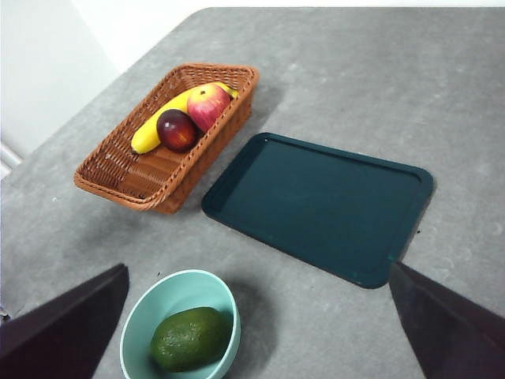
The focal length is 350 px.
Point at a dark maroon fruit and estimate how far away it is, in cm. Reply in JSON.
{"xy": [177, 130], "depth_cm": 53.4}
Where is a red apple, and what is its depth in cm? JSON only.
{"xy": [207, 105], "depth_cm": 53.2}
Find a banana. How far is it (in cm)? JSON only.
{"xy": [147, 136], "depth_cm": 56.5}
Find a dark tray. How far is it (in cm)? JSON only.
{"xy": [319, 204], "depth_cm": 43.8}
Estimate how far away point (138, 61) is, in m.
0.862
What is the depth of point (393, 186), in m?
0.421
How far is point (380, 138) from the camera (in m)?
0.479
